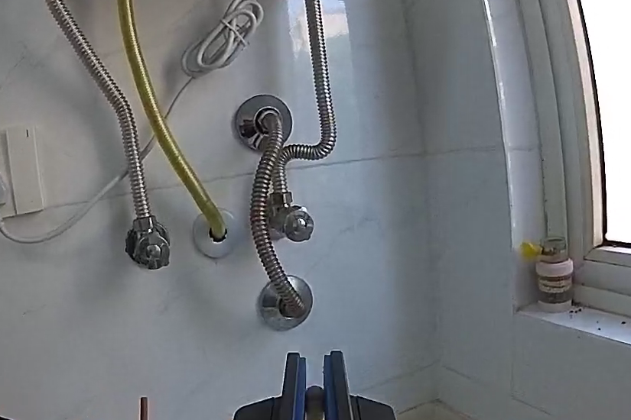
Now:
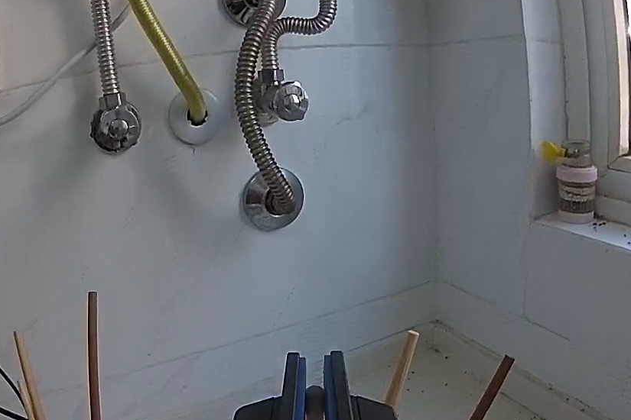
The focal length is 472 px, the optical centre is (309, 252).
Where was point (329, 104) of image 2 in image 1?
[332, 216]
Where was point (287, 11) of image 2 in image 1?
[293, 138]
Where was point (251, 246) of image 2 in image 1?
[267, 343]
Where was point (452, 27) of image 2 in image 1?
[441, 137]
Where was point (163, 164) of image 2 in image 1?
[189, 276]
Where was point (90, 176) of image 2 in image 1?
[126, 285]
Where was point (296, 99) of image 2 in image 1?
[303, 222]
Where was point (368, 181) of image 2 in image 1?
[369, 281]
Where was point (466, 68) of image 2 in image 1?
[455, 175]
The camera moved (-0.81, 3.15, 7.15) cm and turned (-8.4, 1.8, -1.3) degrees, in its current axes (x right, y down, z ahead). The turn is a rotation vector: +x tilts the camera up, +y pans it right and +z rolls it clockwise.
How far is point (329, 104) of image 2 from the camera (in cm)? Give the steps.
Match in image 1: (332, 216)
Lens distortion: too large to triangulate
Depth by eye ≈ 47.9 cm
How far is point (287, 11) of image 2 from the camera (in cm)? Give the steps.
Match in image 1: (293, 138)
Lens distortion: too large to triangulate
Depth by eye ≈ 42.8 cm
